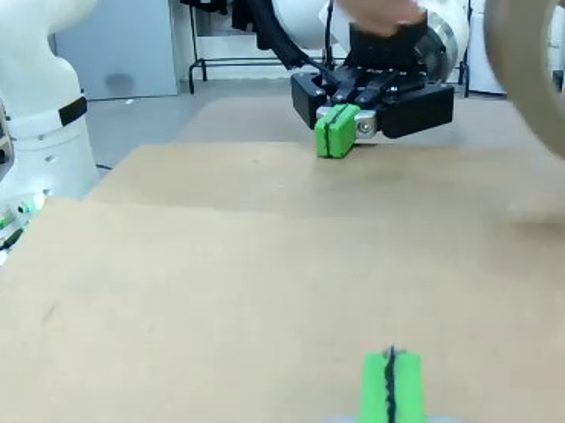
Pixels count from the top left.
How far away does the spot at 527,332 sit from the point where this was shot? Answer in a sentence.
Its depth is about 18.4 cm.
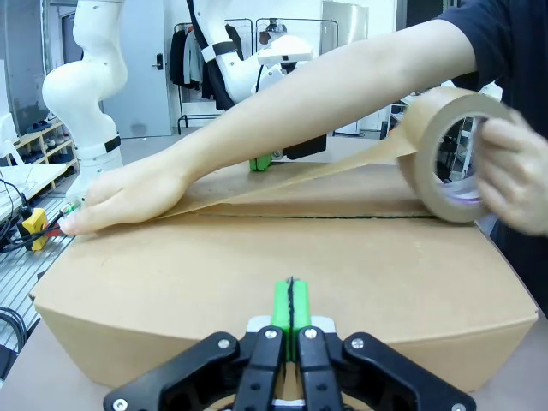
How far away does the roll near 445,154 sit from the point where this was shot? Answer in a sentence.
Its depth is about 256.4 cm.
